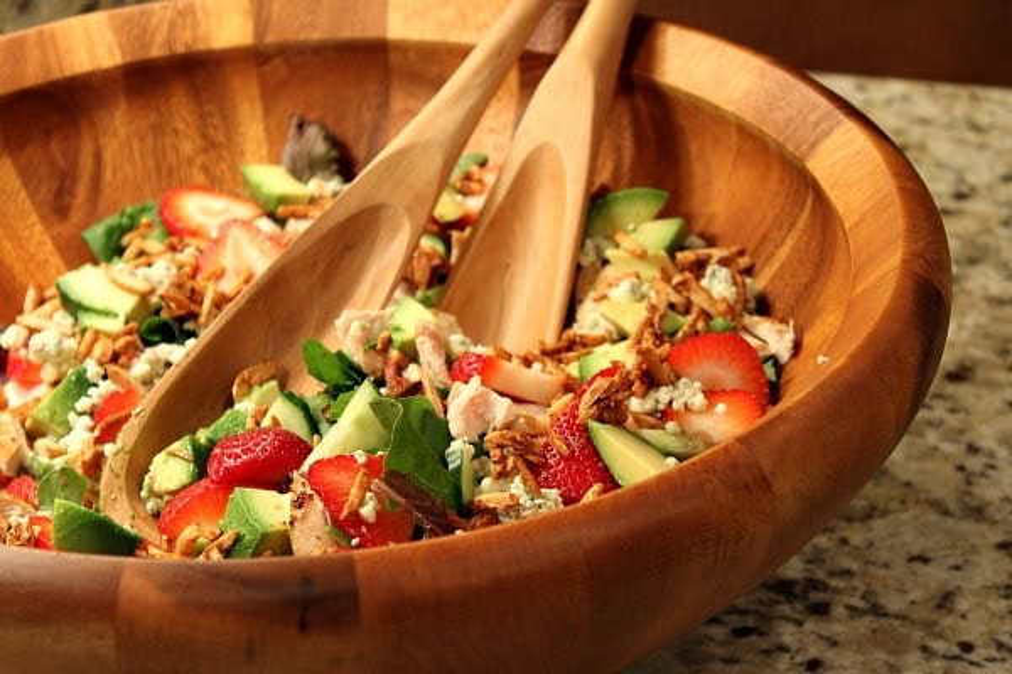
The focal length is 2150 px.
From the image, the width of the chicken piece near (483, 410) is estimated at 0.018 metres.
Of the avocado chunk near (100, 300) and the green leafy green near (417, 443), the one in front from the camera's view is the green leafy green.
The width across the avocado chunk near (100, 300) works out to 0.017 metres.
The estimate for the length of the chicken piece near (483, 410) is 0.028 metres.
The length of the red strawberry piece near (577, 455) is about 0.035 metres.
